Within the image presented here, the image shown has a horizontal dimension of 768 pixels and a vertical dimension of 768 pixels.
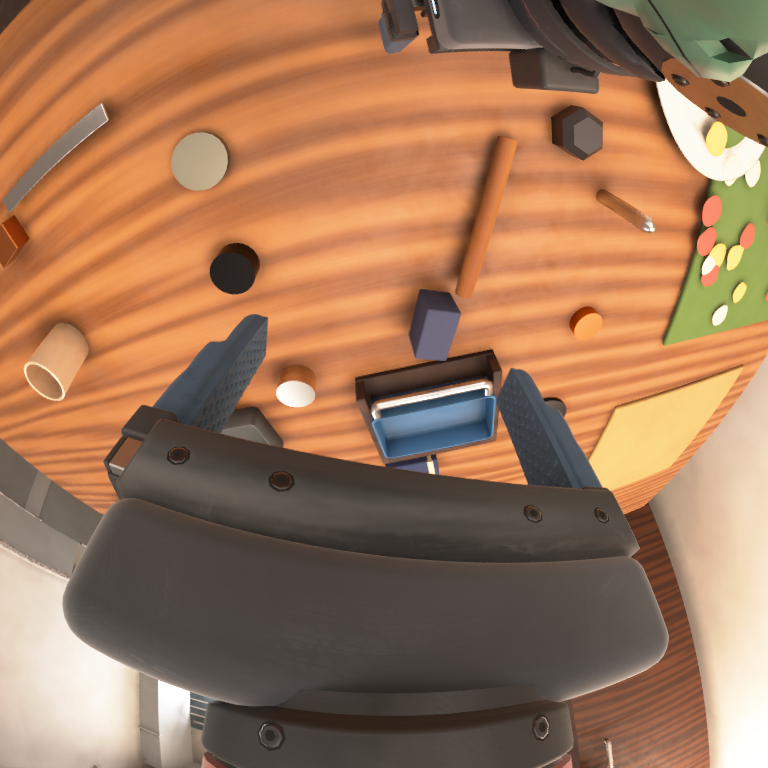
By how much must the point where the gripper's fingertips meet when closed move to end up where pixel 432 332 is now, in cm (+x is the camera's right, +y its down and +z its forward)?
(4.5, -4.0, 18.2)

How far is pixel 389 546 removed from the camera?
52 millimetres

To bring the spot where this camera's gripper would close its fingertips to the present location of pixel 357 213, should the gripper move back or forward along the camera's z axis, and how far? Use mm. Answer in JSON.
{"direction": "forward", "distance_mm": 131}

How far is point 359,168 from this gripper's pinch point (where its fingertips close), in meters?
0.20

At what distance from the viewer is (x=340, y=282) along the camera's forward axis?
0.34 meters

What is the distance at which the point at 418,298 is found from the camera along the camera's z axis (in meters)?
0.35

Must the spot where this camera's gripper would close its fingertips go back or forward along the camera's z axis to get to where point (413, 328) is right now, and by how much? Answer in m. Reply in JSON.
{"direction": "forward", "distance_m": 0.213}

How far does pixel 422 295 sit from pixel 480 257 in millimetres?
71

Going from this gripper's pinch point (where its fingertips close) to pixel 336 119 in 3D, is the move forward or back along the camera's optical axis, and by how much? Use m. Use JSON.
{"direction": "forward", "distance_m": 0.066}

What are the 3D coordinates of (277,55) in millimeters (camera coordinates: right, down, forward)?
(-82, -253, 170)

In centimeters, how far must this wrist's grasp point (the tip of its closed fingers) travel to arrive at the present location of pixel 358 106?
22.0

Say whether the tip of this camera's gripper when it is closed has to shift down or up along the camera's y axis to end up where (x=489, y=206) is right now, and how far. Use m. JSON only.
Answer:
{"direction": "up", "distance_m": 0.145}

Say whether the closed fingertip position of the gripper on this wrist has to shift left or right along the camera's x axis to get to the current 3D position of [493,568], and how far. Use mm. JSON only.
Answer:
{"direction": "right", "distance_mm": 16}

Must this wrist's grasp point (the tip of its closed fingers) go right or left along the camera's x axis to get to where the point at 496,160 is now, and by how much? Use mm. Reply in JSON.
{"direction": "right", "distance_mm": 93}

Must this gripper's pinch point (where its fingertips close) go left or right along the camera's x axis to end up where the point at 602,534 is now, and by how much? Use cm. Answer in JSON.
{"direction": "right", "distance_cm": 4.6}

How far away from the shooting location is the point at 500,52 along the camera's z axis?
175mm

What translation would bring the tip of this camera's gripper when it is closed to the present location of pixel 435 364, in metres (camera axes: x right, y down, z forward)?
(0.061, -0.014, 0.271)

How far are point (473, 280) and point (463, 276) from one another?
0.034ft

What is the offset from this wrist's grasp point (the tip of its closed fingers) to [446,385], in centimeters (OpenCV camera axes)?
(7.7, 1.2, 28.4)

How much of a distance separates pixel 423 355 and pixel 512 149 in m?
0.22
